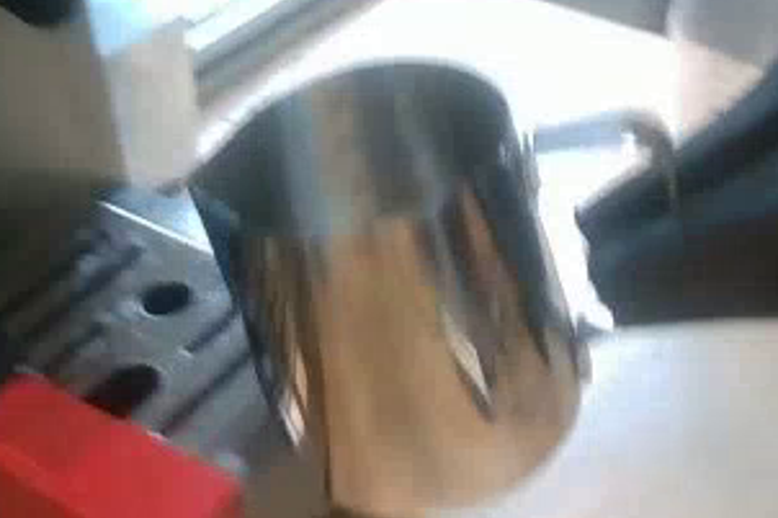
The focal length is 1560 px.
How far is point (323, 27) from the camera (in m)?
0.774
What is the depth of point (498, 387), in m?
0.367
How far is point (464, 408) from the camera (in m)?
0.366
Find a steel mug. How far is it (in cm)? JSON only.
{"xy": [392, 387], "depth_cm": 36.2}
